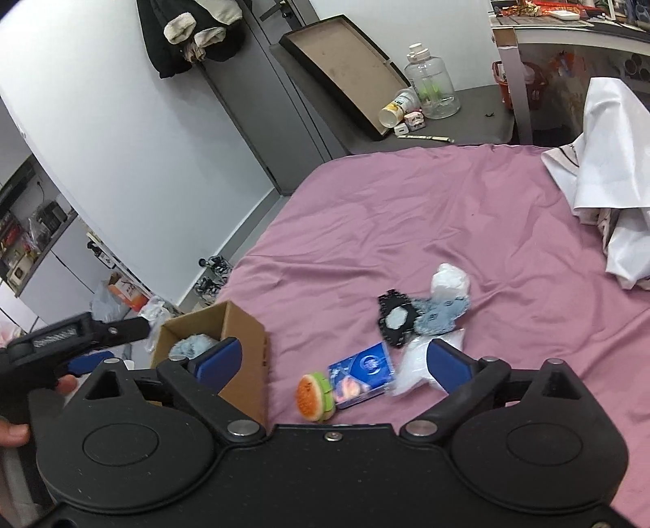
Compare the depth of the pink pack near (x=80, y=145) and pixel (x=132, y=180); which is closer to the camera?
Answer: This photo doesn't show any pink pack.
How far from the camera would you say the blue-grey plush near (x=441, y=317) is?
Answer: about 0.29 m
Distance from pixel (x=237, y=129) to pixel (x=491, y=502)?
Answer: about 1.79 m
Calculate the distance from pixel (x=314, y=342) to the blue tissue pack near (x=364, y=372).
Answer: about 0.10 m
For this image, determine the depth of the white wad near (x=451, y=280).
Answer: about 0.32 m
